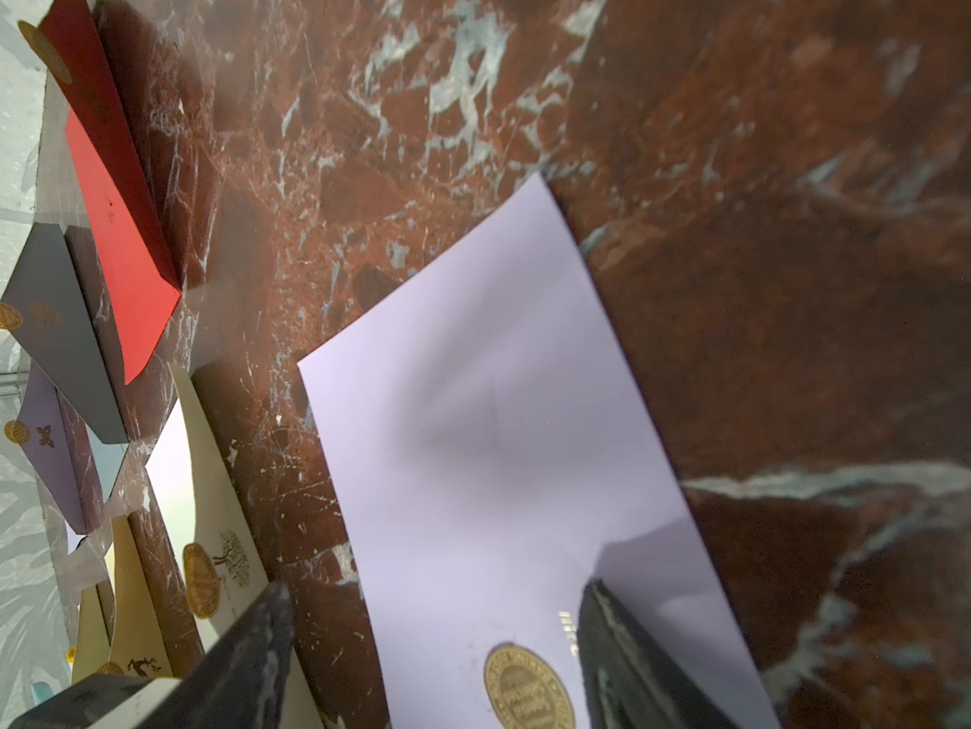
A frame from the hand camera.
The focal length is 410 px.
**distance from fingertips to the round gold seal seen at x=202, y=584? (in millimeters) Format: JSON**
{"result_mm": 101}

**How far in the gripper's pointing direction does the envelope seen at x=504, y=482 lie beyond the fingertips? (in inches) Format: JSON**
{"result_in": 0.9}

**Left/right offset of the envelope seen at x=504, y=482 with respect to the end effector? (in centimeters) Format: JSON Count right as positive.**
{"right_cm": 1.8}

